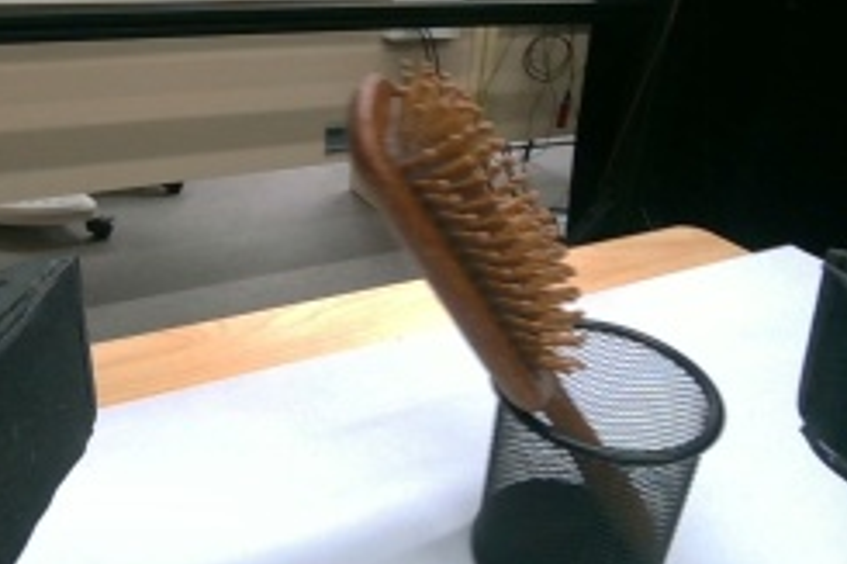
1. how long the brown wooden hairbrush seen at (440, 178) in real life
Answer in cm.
12.0 cm
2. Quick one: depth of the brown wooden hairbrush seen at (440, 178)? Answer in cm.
23.2 cm
